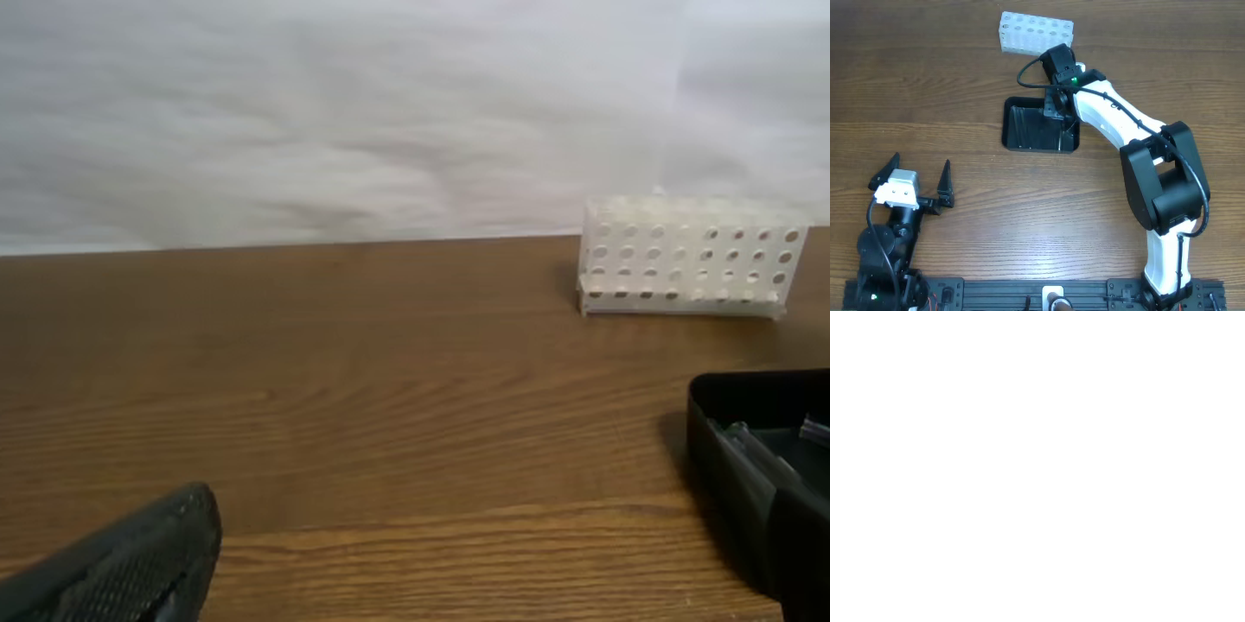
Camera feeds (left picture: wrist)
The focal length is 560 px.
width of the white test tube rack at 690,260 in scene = 9.9 cm
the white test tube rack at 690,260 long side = 19.1 cm
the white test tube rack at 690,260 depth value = 48.1 cm
